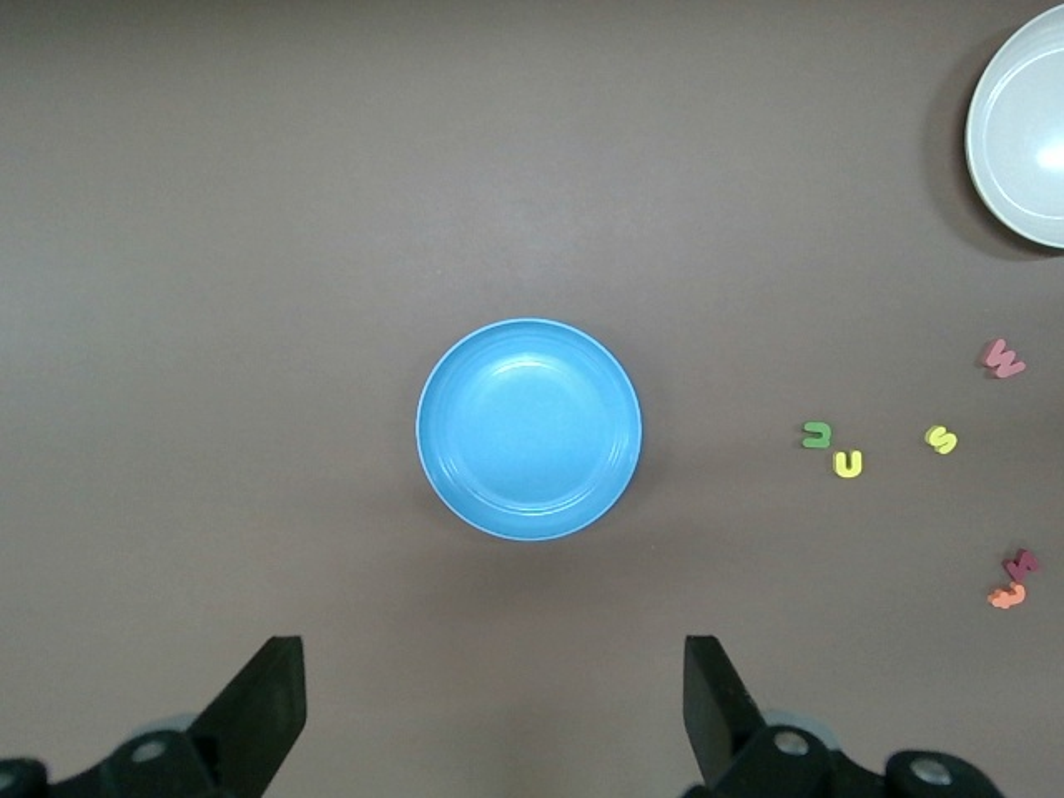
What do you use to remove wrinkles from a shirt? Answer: An iron
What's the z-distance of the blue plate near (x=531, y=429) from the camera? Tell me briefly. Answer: The blue plate near (x=531, y=429) sits about 58.4 cm away.
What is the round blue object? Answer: A plate
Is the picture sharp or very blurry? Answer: Fairly sharp
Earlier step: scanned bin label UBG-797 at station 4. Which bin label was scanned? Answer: UBG-797
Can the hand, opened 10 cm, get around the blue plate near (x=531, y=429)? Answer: no
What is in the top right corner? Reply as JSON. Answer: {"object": "white dish"}
